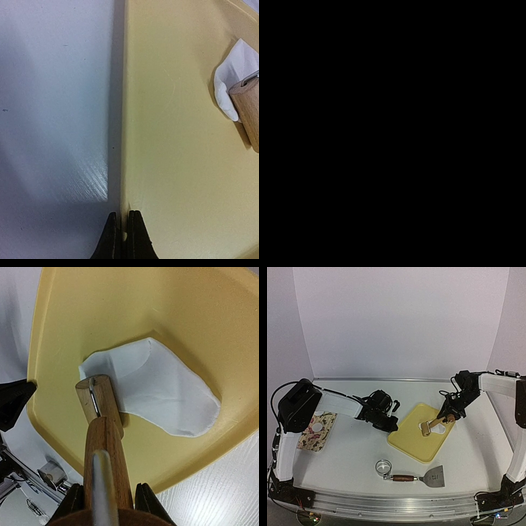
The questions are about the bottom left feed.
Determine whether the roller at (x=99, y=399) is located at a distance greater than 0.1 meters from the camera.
yes
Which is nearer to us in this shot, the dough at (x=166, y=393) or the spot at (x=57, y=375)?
the dough at (x=166, y=393)
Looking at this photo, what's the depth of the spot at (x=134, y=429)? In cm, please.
17.6 centimeters
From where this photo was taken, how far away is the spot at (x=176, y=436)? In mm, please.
155 millimeters
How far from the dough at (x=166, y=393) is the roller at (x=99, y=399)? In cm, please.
5.1 centimeters
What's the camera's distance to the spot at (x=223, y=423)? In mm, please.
127 millimeters
